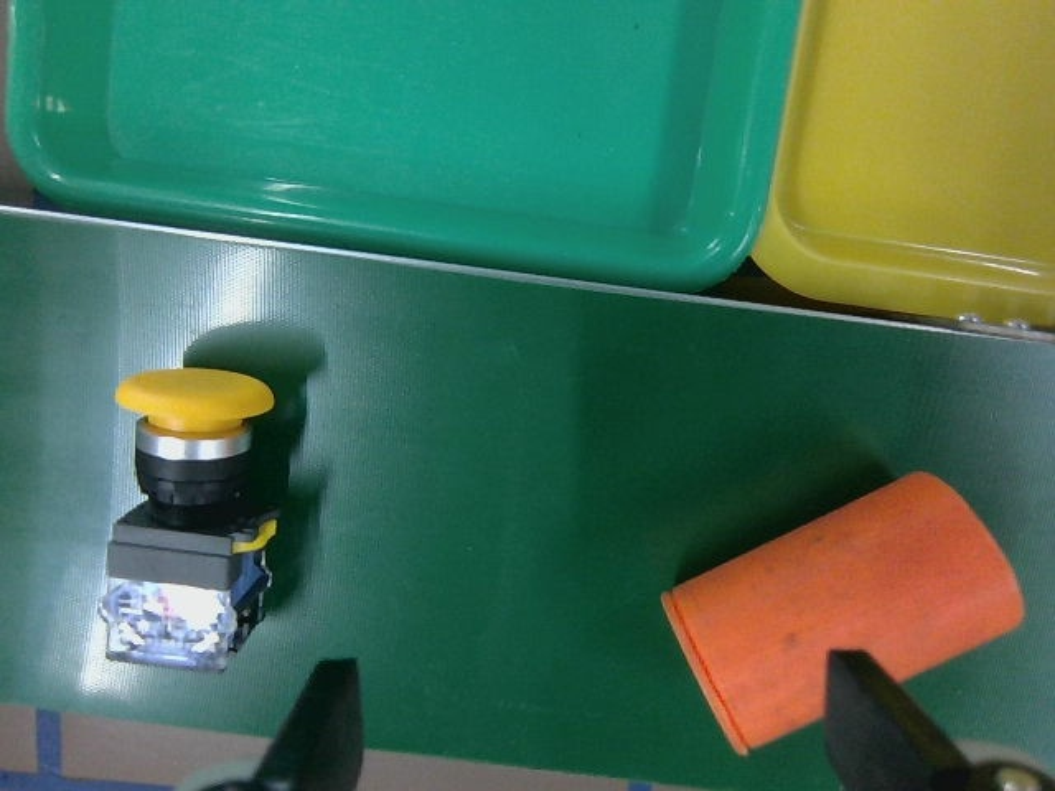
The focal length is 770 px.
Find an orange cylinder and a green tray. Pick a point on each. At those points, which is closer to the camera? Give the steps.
Orange cylinder: at (899, 575), depth ≈ 19.3 cm
Green tray: at (590, 140), depth ≈ 26.8 cm
Depths: 19.3 < 26.8
Answer: orange cylinder
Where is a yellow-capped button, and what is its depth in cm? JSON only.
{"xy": [182, 399], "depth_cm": 19.7}
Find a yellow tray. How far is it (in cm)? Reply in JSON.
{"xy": [914, 190], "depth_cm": 27.3}
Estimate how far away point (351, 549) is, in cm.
22.6
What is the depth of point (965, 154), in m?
0.271
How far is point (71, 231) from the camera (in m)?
0.213
